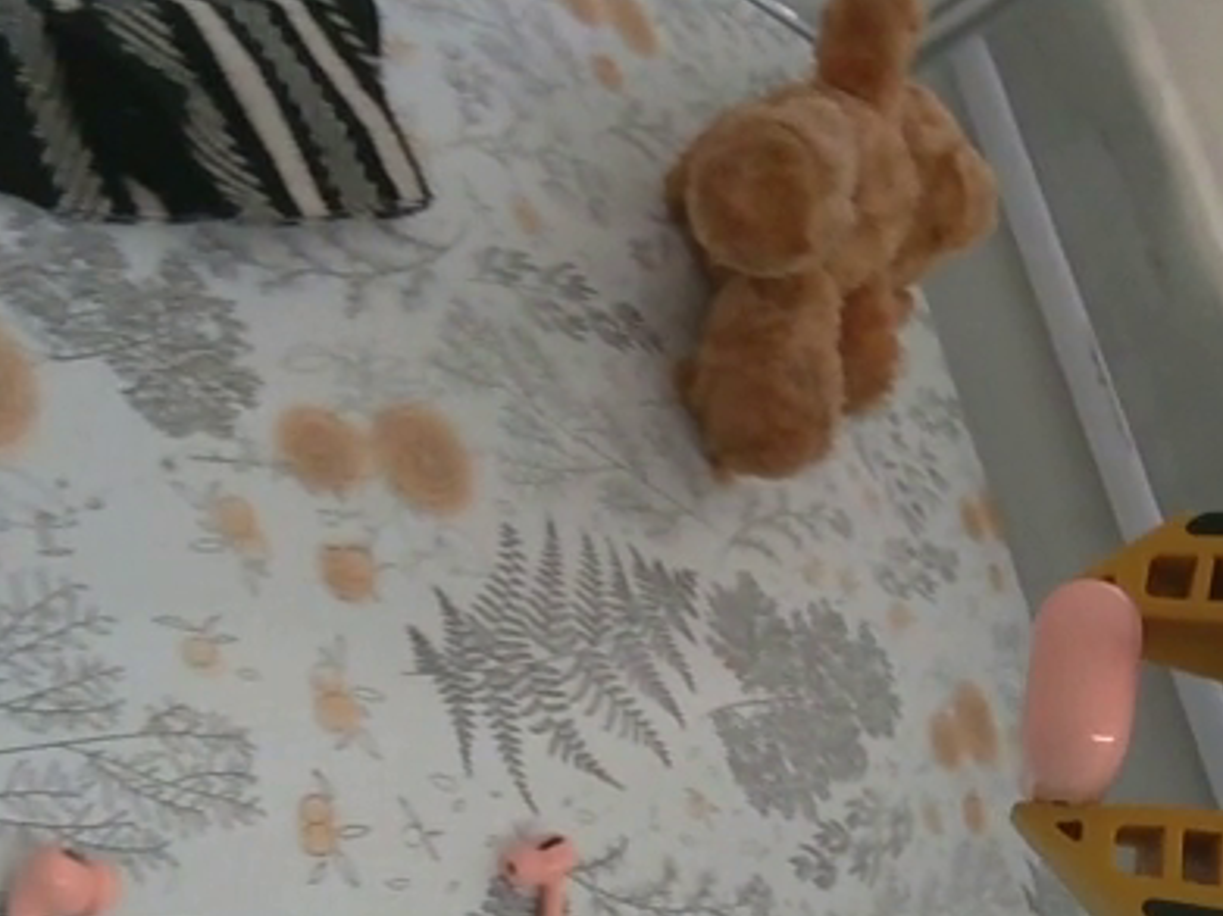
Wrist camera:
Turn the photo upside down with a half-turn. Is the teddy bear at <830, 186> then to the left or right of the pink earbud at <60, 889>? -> Left.
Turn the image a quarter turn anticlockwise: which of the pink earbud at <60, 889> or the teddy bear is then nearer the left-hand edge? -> The teddy bear.
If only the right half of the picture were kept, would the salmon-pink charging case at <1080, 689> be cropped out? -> No.
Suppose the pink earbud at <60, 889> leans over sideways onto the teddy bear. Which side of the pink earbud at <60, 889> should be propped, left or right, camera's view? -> Right.
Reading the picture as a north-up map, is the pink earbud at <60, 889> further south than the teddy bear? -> Yes.
